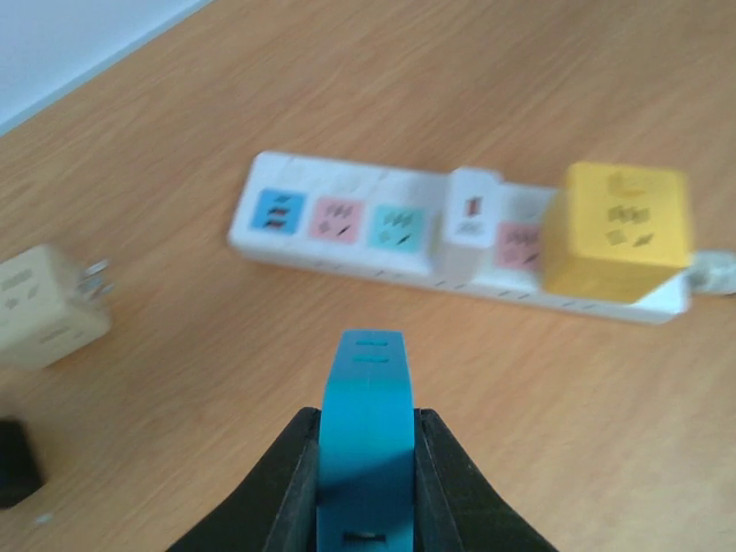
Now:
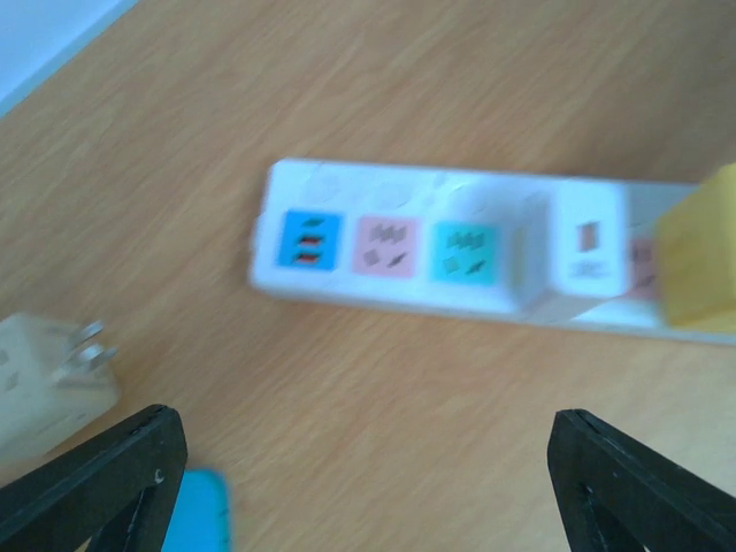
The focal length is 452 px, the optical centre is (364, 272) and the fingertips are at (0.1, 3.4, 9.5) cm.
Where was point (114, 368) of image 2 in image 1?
[110, 305]
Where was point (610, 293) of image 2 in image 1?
[483, 244]
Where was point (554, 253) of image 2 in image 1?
[448, 217]
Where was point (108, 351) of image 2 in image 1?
[108, 287]
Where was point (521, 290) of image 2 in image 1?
[435, 256]
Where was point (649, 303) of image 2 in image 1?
[531, 272]
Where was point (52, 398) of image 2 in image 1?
[62, 309]
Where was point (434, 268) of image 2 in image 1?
[371, 238]
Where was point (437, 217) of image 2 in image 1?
[378, 201]
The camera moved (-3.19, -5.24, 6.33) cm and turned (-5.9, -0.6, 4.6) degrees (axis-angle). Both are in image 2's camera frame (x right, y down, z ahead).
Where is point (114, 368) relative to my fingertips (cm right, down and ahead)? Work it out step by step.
In image 1: (110, 305)
Lens distortion: small
Without the rotation = (110, 305) rotated by (5.9, 0.6, -4.6) degrees = (119, 278)
Shift in y = 278 − 368 = -90 px
Pixels from centre = 278 − 272 = 6 px
Depth = (focal length × move down − pixels from centre × move ahead) / shift = (452 × (-5.24) − 6 × 6.33) / (-90) = (-2368.48 − 37.98) / (-90) = -2406.46 / (-90) = 26.7 cm
Right of the camera ≈ -14.9 cm
Down from the camera ≈ 5.8 cm
Offset = (right, down, depth) − fingertips = (-14.9, 5.8, 26.7) − (0.1, 3.4, 9.5) = (-15.0, 2.4, 17.2) cm
Would the fingertips close on that exact spot? no
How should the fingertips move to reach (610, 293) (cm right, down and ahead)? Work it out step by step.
In image 1: (483, 244)
Lens distortion: small
Without the rotation = (483, 244) rotated by (5.9, 0.6, -4.6) degrees = (485, 187)
Shift in x = 485 − 610 = -125 px
Pixels from centre = 485 − 364 = 121 px
Depth = (focal length × move right − pixels from centre × move ahead) / shift = (452 × (-3.19) − 121 × 6.33) / (-125) = (-1441.88 − 765.93) / (-125) = -2207.81 / (-125) = 17.7 cm
Right of the camera = (x − centre x) × depth / focal length = (610 − 364) × 17.7 / 452 = 9.6 cm
Down from the camera = (y − centre y) × depth / focal length = (293 − 272) × 17.7 / 452 = 0.8 cm
Offset = (right, down, depth) − fingertips = (9.6, 0.8, 17.7) − (0.1, 3.4, 9.5) = (9.5, -2.6, 8.2) cm
Would the fingertips close on that exact spot? no
